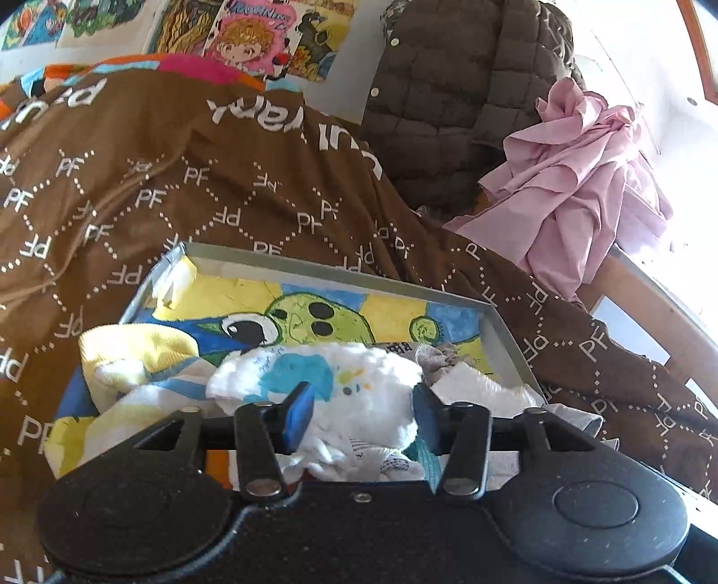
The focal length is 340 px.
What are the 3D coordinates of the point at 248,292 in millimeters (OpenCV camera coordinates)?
(-113, -17, 316)

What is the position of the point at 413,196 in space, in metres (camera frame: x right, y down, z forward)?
(0.100, -0.227, 0.642)

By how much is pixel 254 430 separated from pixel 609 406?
33.8 centimetres

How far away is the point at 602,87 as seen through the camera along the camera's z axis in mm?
980

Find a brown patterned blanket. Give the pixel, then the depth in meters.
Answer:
(180, 189), 0.336 meters

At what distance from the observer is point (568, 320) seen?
32.1cm

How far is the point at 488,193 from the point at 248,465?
559 millimetres

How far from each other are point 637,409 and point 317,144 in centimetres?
53.2

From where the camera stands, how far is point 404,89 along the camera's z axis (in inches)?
24.02

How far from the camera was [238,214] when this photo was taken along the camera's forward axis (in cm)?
36.9

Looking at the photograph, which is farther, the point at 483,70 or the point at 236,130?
the point at 483,70

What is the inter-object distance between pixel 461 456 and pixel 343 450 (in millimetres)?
94

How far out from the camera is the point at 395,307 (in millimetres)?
359

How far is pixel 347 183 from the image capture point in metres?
0.45

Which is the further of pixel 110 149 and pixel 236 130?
pixel 236 130

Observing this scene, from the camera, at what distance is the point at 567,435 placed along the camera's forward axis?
0.256ft

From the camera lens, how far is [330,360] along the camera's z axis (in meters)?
0.20

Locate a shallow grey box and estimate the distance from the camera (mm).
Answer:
[507,342], 340 mm
